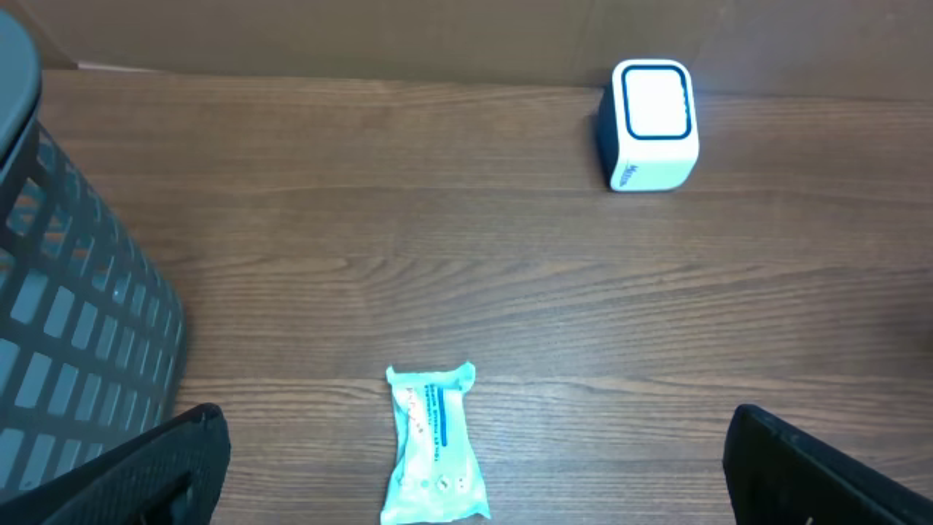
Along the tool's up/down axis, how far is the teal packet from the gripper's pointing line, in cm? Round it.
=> 26 centimetres down
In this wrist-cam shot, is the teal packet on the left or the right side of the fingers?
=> Left
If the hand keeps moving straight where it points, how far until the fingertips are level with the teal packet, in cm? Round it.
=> Roughly 19 centimetres
